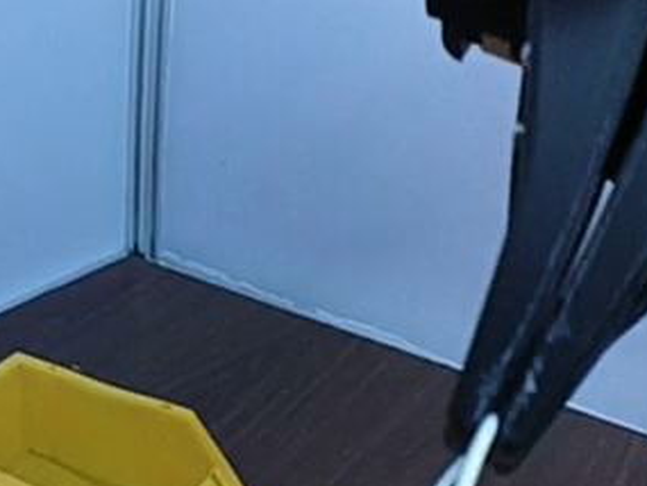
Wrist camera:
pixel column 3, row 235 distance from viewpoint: 716 millimetres
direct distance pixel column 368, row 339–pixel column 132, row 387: 236 millimetres
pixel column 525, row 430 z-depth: 91 millimetres
